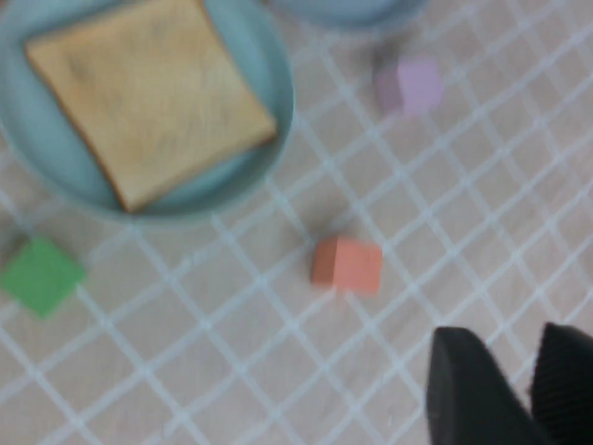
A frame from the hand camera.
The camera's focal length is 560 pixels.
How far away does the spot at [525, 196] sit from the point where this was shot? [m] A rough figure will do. 0.49 m.
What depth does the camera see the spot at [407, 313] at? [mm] 435 mm.
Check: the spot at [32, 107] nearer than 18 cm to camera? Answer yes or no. No.
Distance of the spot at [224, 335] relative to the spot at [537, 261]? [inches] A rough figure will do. 11 in.
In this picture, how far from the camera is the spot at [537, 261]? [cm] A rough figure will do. 49 cm.
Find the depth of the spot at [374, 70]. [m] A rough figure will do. 0.45 m.
